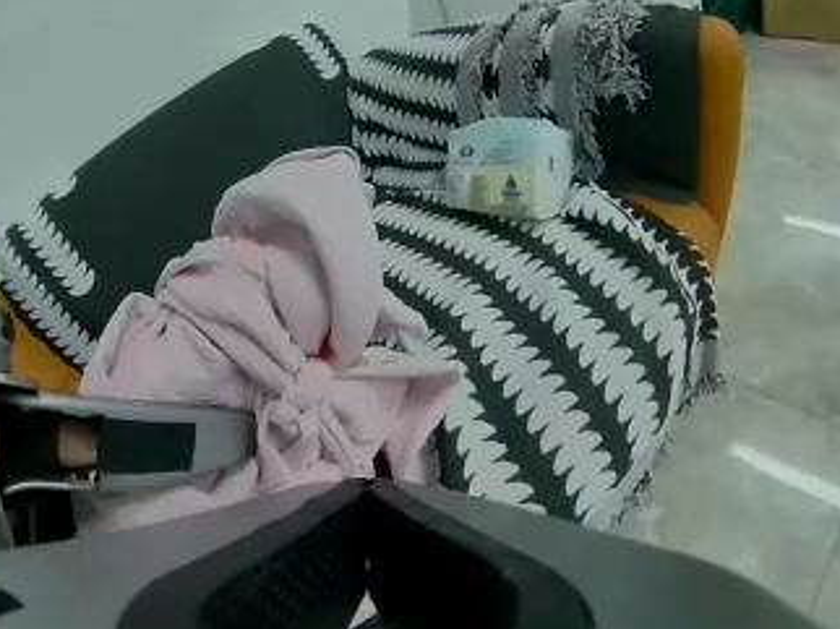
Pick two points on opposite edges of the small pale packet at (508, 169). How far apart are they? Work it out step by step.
Actual size ≈ 10.4 cm
Edge pixels: (505, 219), (512, 117)
Size in the image = √((512 - 505)² + (219 - 117)²) = 102 px
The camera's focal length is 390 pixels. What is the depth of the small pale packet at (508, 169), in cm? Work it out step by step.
Distance = focal length × actual size / size in the image = 390 × 10.4 / 102 = 39.8 cm
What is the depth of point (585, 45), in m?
0.325
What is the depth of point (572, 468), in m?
0.238
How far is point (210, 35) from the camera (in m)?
0.541
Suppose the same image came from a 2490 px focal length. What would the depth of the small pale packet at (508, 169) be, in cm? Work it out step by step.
Distance = focal length × actual size / size in the image = 2490 × 10.4 / 102 = 253.9 cm
